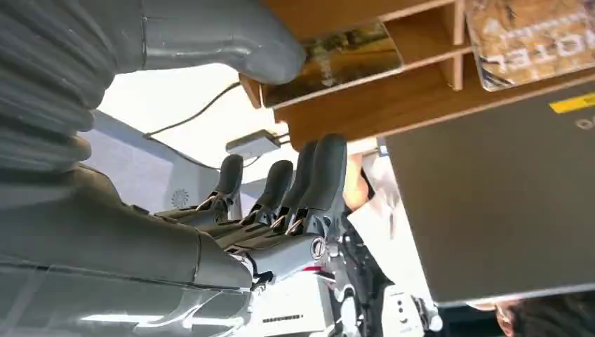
In this image, the depth of the patterned card seen at 534,31 is roughly 5 in.
Straight-line distance, the spot at pixel 502,163 to the patterned card seen at 534,31: 6 in.
The spot at pixel 460,277 has a depth from the camera of 9 in.
The scene depth at the spot at pixel 502,163 is 10 in.
Going straight from the spot at pixel 515,142 to the spot at pixel 318,121 covers 7 in.
The vector from the spot at pixel 460,277 to the spot at pixel 534,110 has a length of 6 in.
The picture puts the spot at pixel 515,142 at a depth of 10 in.
